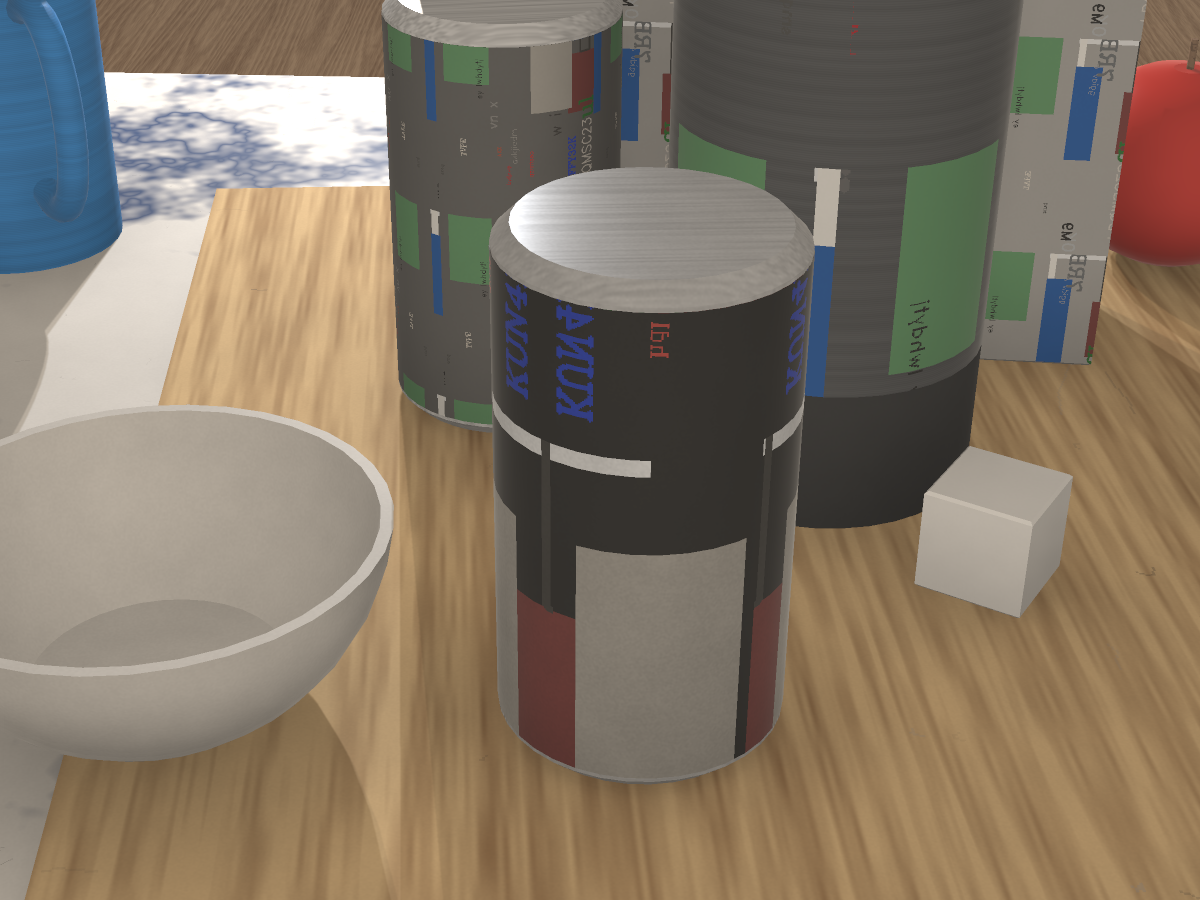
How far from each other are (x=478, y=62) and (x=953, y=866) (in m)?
0.238

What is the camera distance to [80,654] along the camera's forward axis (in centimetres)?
45.8

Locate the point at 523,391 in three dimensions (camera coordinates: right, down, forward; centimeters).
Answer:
(-1.5, -1.2, 38.5)

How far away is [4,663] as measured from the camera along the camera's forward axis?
0.385m

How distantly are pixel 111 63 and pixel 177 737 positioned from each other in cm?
267.2

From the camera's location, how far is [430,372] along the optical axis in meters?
0.555

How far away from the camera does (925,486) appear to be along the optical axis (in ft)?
1.711

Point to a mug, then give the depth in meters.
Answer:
(27, 140), 0.639 meters

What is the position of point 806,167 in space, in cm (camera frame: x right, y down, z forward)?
(5.0, -6.9, 46.8)

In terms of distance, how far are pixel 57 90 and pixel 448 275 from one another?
157 millimetres

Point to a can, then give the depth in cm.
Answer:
(646,466), 38.0 cm

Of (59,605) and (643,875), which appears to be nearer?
(643,875)

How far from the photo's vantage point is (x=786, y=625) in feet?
1.404

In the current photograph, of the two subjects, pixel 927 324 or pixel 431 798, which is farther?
pixel 927 324

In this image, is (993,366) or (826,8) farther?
(993,366)

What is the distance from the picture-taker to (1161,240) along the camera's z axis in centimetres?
64.1

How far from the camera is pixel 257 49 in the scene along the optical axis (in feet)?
9.767

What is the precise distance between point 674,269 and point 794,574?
0.493ft

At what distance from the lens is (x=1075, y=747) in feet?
1.435
